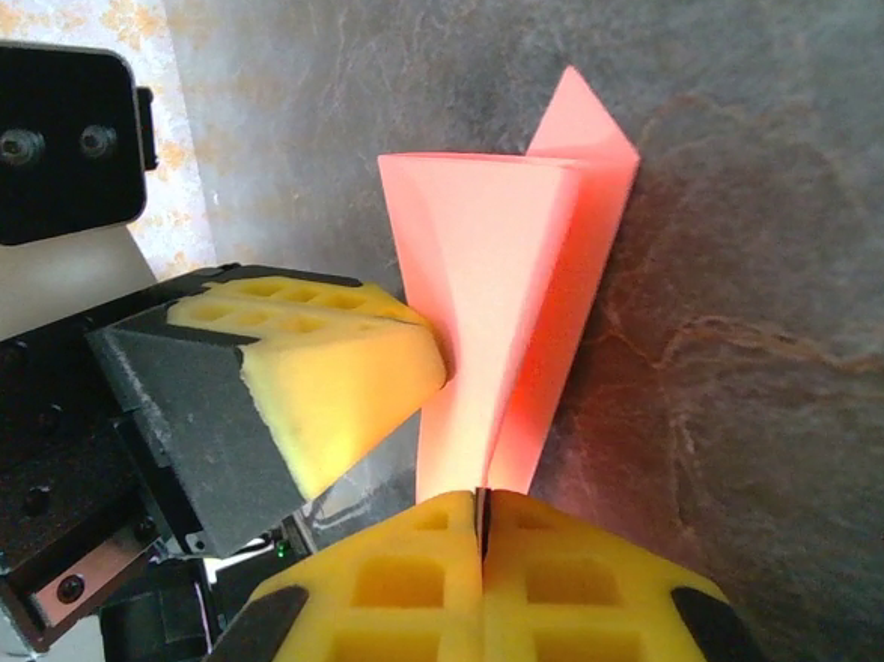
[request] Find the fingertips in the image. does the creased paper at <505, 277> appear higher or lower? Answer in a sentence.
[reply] In the image, the creased paper at <505, 277> appears higher than the fingertips.
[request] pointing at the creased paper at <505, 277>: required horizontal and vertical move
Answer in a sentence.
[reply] Move the gripper 0.2 centimeters right and 3.3 centimeters up.
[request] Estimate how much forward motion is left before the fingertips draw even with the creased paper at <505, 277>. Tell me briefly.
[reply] Roughly 2.1 centimeters.
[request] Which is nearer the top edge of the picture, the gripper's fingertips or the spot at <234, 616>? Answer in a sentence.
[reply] The gripper's fingertips are closer to the top edge than the spot at <234, 616>.
